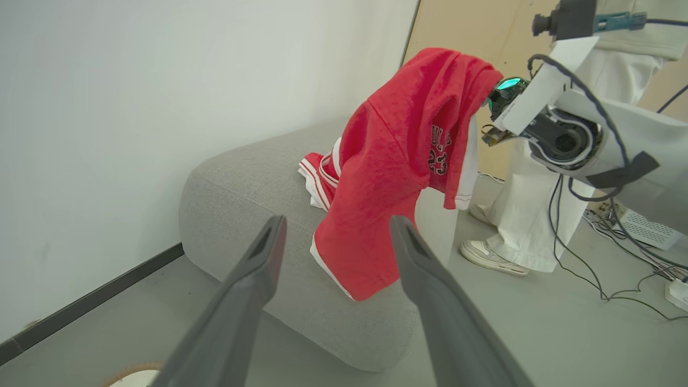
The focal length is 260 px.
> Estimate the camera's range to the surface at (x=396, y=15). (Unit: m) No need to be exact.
1.34 metres.
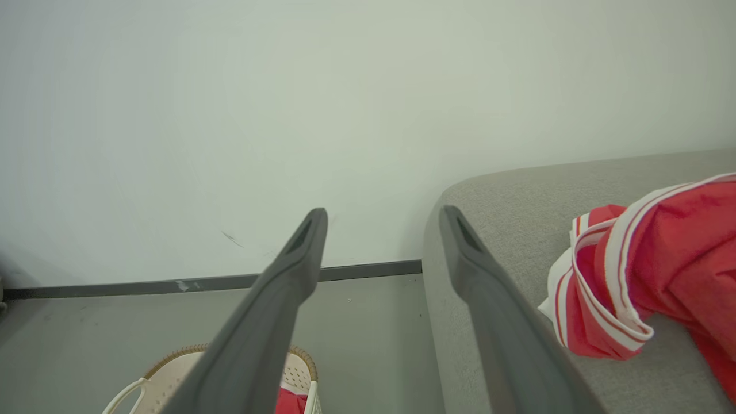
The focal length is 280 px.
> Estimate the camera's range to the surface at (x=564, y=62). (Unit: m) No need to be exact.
0.45 metres.
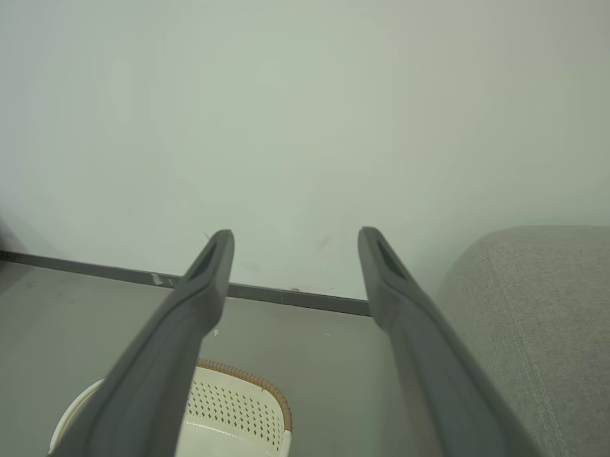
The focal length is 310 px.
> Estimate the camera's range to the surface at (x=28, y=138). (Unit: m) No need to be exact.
0.64 metres.
